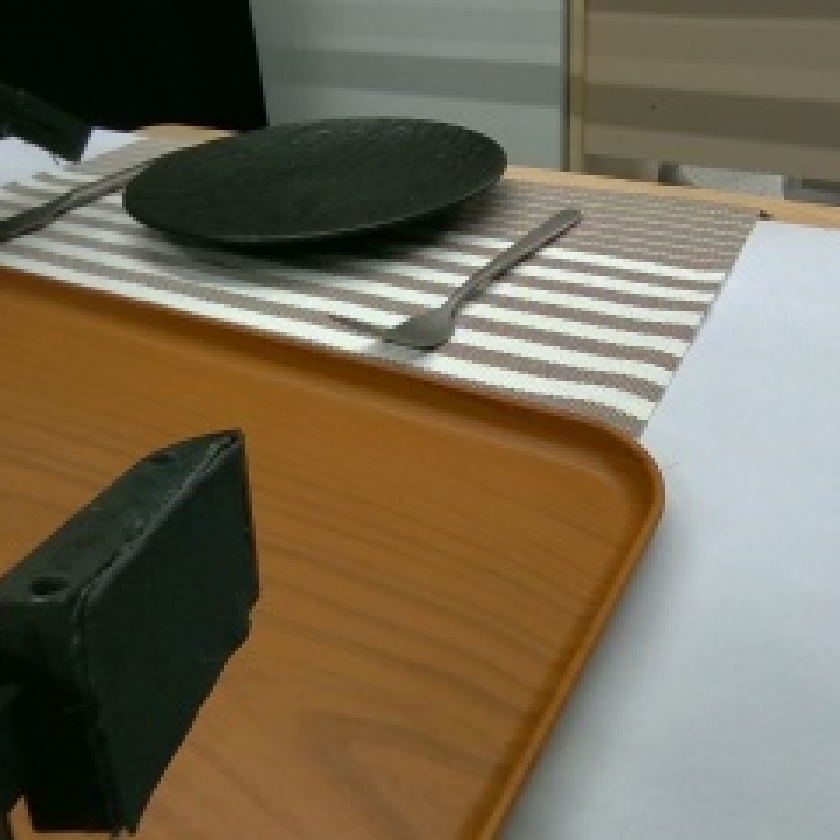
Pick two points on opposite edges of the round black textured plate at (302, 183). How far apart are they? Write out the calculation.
True span ≈ 20.3 cm
Edges: (128, 206), (502, 153)
Span in pixels = √((502 - 128)² + (206 - 153)²) = 378 px
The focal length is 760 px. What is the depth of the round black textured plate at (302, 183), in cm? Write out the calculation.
Depth = focal length · true span / span in pixels = 760 · 20.3 / 378 = 40.8 cm
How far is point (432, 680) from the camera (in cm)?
17.2
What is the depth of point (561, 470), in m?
0.231
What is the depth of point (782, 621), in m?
0.185
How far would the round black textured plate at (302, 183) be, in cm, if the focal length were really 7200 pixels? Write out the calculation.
Depth = focal length · true span / span in pixels = 7200 · 20.3 / 378 = 386.7 cm
